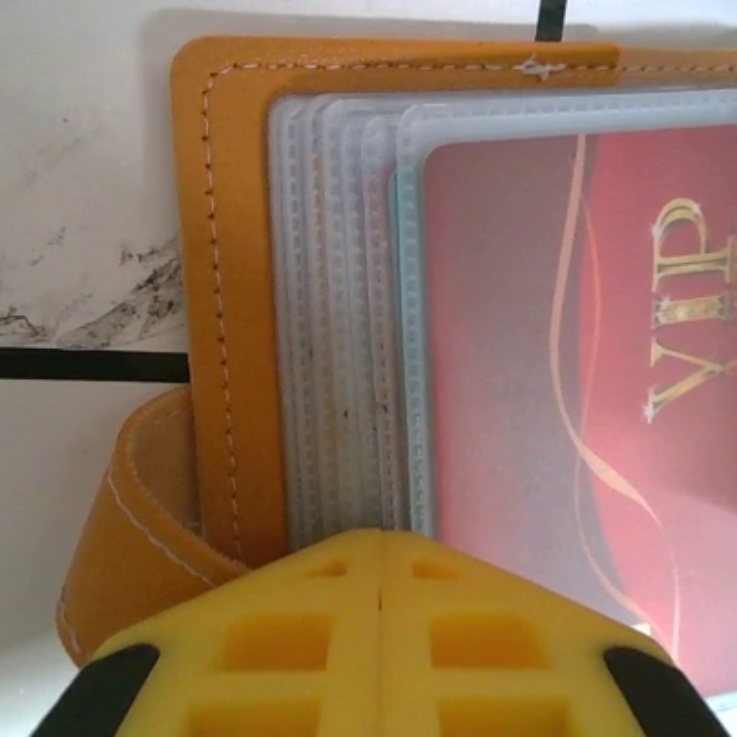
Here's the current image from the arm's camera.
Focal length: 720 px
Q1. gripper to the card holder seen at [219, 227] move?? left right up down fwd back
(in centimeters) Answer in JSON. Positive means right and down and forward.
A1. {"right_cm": -1.9, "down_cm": -4.3, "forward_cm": 1.1}

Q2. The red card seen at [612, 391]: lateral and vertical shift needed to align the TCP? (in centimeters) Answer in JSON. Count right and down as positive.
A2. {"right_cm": 3.0, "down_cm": -2.1}

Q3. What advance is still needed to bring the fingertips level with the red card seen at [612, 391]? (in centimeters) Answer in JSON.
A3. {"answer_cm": 1.0}

